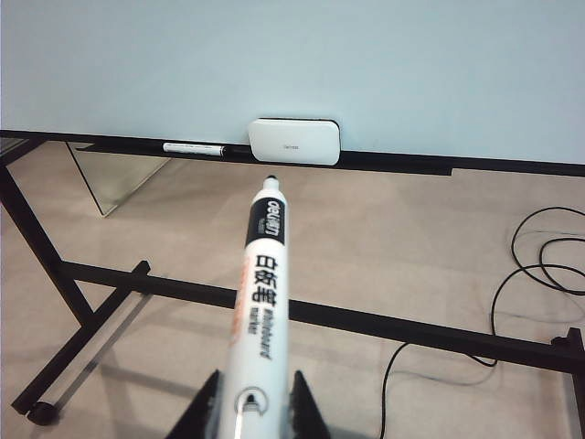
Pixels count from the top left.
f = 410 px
(1) From the camera's viewpoint, is the surface at x=51, y=326 closer in than the surface at x=220, y=232?
Solution: Yes
(2) Looking at this photo, is the surface at x=394, y=217 farther from the camera than the surface at x=83, y=109?
Solution: Yes
(3) quick check: the surface at x=180, y=167 or the surface at x=33, y=371 closer to cam? Answer in a sentence.
Solution: Out of the surface at x=180, y=167 and the surface at x=33, y=371, closest to the camera is the surface at x=33, y=371.
(4) Range to the surface at x=161, y=229? No need to be exact. Answer in a sentence.
Solution: Along the camera's viewing axis, the surface at x=161, y=229 is 170 centimeters out.
(5) What distance separates the surface at x=180, y=167 from the surface at x=161, y=229? No need to be exact. Answer in a sentence.
Solution: The surface at x=180, y=167 and the surface at x=161, y=229 sit about 53 centimeters from each other.
